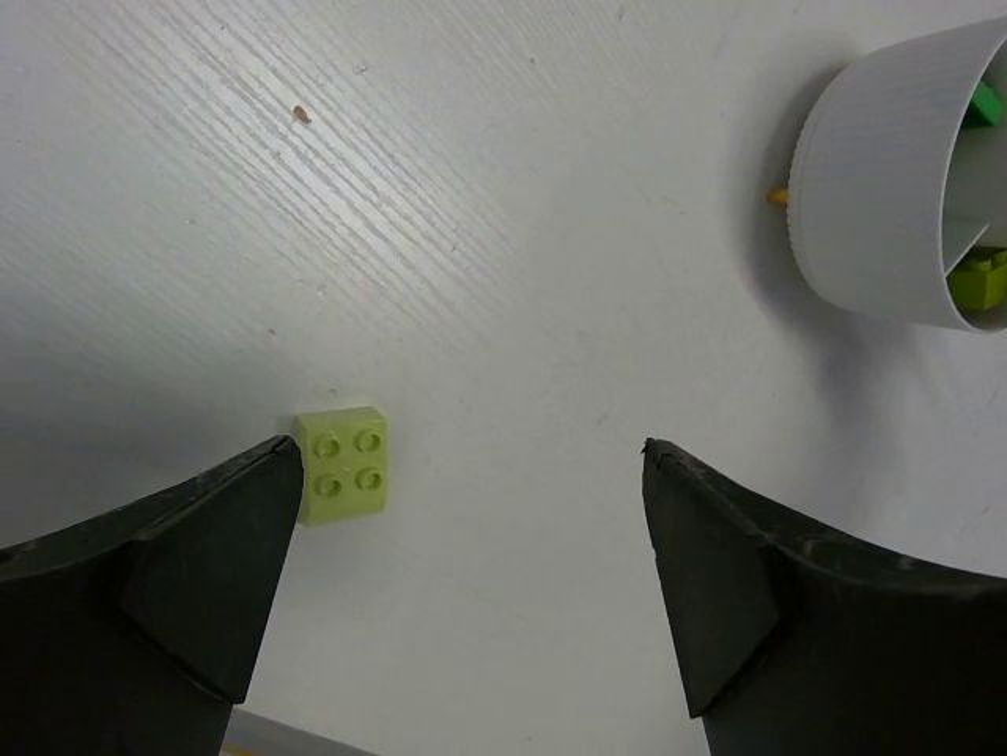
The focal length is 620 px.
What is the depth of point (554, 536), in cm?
32.7
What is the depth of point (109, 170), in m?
0.198
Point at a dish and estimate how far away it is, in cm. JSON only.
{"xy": [889, 189], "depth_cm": 28.2}
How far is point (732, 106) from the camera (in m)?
0.320
